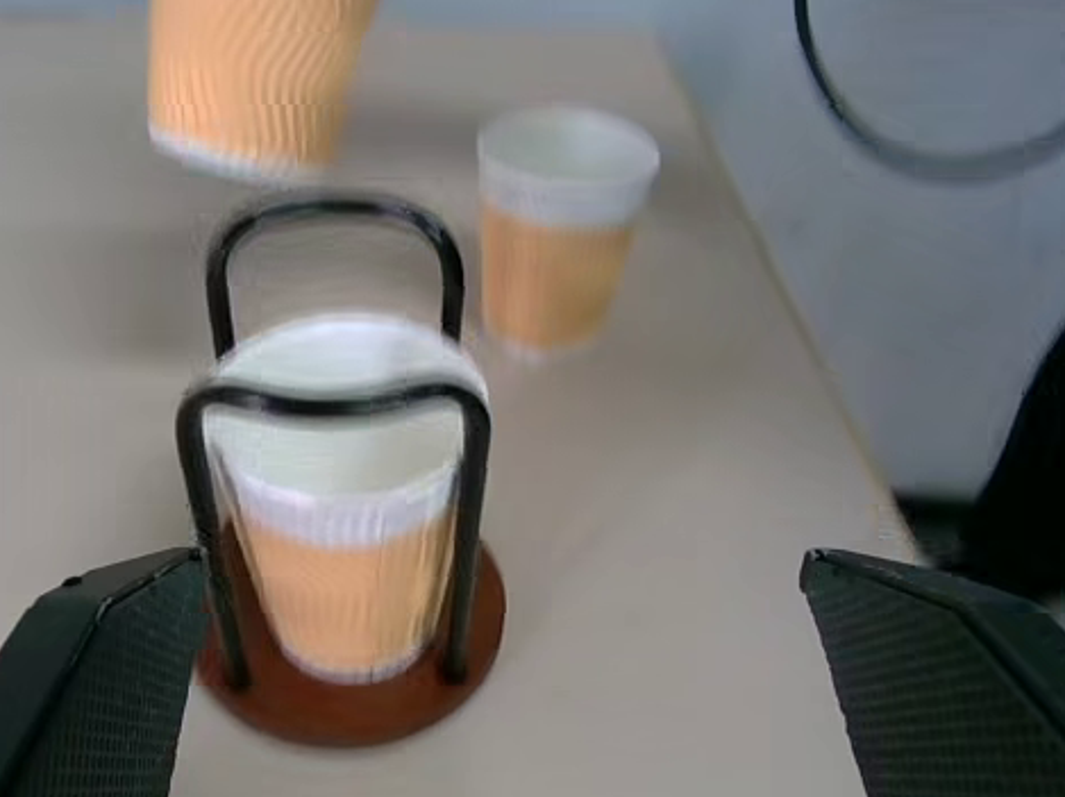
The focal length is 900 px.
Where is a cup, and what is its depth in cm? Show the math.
Pixel: (559, 289)
Opposite edges: (482, 230), (632, 230)
Size in pixels = 632 - 482 = 150 px
Physical size ~ 6.0 cm
Distance from the camera = focal length * physical size / size in pixels = 900 * 6.0 / 150 = 36.0 cm
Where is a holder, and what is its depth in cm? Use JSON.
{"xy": [248, 673], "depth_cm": 25.6}
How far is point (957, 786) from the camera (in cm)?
7.6
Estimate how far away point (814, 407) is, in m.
0.370
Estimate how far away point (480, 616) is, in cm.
28.3
